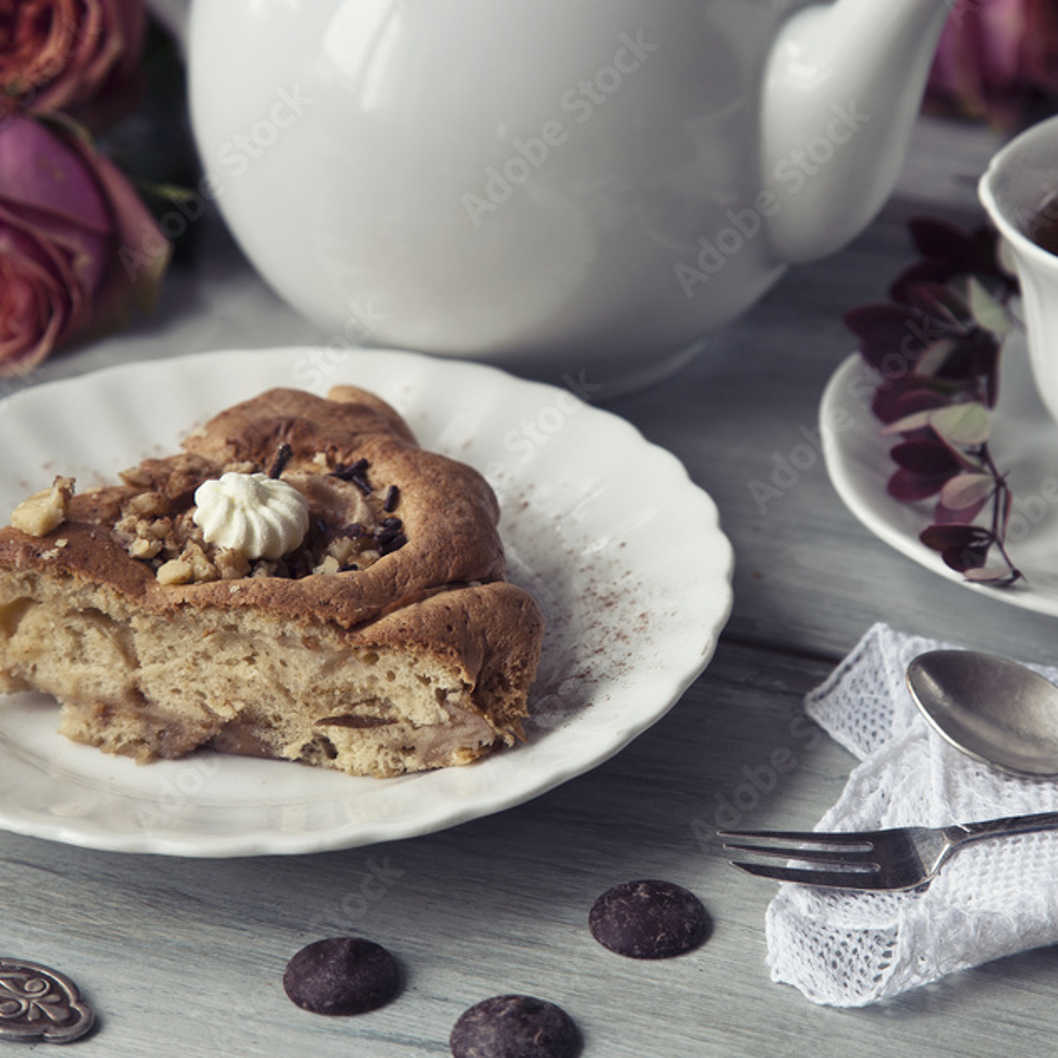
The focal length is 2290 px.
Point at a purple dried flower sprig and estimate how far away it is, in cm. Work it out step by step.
Location: (946, 394)
Edge pixels: (929, 220), (970, 581)
Size in pixels = √((970 − 929)² + (581 − 220)²) = 363 px
Physical size ≈ 9.1 cm
Depth = focal length × physical size / size in pixels = 2290 × 9.1 / 363 = 57.4 cm
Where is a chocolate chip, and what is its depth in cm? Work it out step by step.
Location: (648, 919)
Edge pixels: (588, 918), (708, 923)
Size in pixels = √((708 − 588)² + (923 − 918)²) = 120 px
Physical size ≈ 2.3 cm
Depth = focal length × physical size / size in pixels = 2290 × 2.3 / 120 = 43.9 cm
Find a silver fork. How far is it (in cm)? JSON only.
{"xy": [938, 844], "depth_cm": 44.8}
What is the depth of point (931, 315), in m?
0.58
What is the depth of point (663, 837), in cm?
46.6
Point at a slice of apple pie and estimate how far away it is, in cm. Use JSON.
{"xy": [265, 598], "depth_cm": 46.3}
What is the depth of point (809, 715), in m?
0.50
